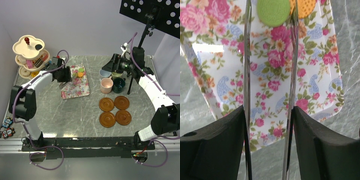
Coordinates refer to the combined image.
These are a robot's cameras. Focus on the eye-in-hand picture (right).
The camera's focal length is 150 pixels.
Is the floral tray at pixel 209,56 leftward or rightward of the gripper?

left

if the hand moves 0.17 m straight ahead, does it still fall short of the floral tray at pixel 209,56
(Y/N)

N

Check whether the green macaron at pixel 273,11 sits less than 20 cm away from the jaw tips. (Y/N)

Y

